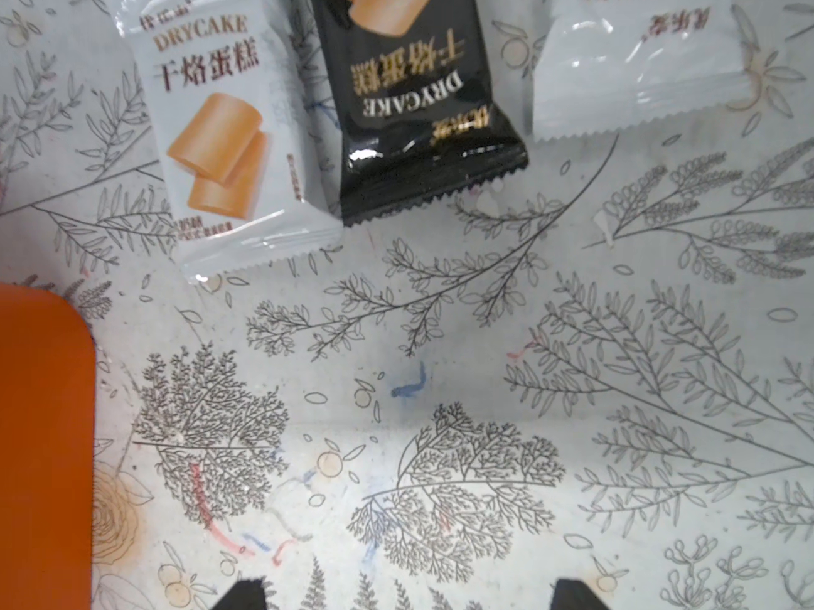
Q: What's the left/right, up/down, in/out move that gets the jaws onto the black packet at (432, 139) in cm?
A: Right by 1 cm, up by 9 cm and forward by 7 cm.
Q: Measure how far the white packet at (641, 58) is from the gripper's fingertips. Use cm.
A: 14 cm.
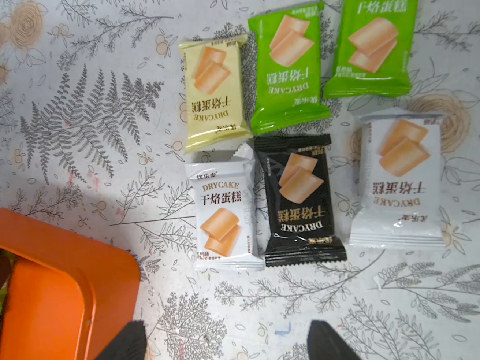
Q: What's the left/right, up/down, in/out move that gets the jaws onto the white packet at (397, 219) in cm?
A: Right by 11 cm, up by 0 cm and forward by 7 cm.
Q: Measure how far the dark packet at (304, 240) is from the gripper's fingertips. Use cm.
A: 9 cm.
